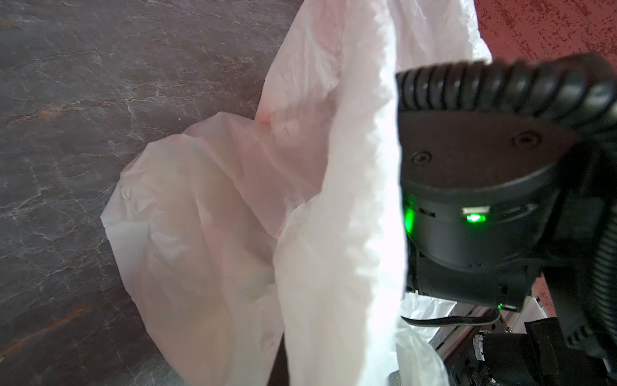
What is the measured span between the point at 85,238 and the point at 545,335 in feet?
1.600

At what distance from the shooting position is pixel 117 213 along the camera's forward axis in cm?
19.2

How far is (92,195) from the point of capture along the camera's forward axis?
0.651 feet

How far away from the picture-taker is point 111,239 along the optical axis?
0.190 meters

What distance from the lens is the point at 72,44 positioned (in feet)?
0.787

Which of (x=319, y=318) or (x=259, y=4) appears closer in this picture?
(x=319, y=318)

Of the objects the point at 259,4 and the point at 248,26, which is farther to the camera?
the point at 259,4

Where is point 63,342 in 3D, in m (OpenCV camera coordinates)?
(-0.172, 0.099, 0.157)

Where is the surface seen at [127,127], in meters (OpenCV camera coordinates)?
(-0.189, -0.063, 0.236)

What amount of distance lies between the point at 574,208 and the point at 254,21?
49.0 centimetres

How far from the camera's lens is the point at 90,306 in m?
0.171

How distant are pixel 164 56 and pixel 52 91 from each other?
12.3 cm

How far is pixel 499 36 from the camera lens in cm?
56.6

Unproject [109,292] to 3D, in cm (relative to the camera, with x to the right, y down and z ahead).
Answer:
(-15.9, 7.5, 18.0)

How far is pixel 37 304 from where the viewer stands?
157 millimetres

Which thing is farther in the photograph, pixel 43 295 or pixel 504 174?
pixel 43 295

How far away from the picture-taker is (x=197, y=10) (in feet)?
1.174

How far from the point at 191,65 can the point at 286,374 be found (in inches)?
13.97

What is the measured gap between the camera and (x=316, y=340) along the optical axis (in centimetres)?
6.4

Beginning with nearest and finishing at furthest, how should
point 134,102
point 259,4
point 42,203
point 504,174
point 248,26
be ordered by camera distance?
1. point 504,174
2. point 42,203
3. point 134,102
4. point 248,26
5. point 259,4

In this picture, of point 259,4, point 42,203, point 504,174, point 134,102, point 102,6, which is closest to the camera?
point 504,174

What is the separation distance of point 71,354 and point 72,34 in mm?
293

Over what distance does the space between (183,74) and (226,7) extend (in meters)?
0.185
